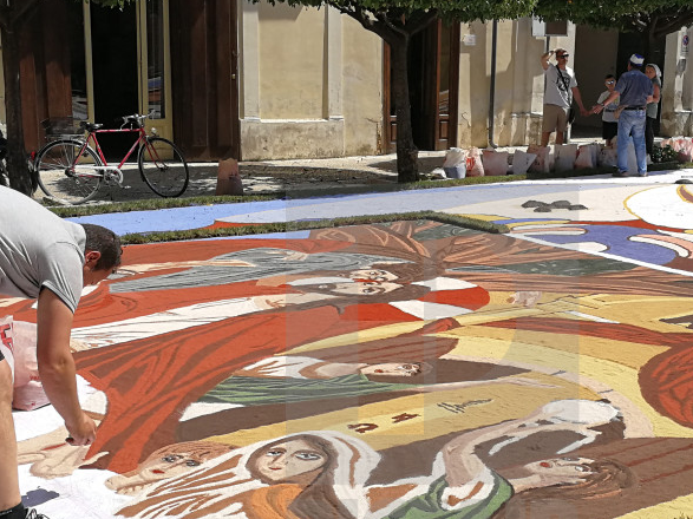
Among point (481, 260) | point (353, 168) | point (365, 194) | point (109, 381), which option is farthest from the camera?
point (353, 168)

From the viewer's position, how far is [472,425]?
5.02 meters

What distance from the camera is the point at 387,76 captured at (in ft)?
63.7

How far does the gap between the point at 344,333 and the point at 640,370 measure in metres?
1.87

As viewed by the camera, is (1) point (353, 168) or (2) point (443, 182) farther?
(1) point (353, 168)

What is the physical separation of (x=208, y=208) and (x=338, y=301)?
16.5 ft

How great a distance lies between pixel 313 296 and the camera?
7643 mm

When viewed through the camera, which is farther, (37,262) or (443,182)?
(443,182)

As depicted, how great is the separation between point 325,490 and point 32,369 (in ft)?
5.87

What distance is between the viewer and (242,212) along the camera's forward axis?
1186 cm

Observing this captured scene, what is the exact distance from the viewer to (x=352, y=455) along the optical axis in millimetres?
4640

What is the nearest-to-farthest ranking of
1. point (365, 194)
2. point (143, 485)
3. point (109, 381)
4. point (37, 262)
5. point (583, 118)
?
point (37, 262)
point (143, 485)
point (109, 381)
point (365, 194)
point (583, 118)

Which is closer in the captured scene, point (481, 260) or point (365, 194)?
point (481, 260)

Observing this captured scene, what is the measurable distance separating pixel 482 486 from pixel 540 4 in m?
14.3

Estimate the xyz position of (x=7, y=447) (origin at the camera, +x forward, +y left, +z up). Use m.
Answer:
(3.68, 1.15, -0.65)

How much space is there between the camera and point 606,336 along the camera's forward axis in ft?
21.5

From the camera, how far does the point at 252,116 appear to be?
58.2 ft

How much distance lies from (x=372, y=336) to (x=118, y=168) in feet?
24.7

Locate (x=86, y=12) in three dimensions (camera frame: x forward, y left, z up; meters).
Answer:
(16.55, 3.91, 3.74)

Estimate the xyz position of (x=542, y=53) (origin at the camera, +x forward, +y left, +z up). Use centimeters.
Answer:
(2096, -392, 411)

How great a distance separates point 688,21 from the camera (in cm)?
1752

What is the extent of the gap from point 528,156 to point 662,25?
390 centimetres

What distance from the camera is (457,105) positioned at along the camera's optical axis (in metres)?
20.1
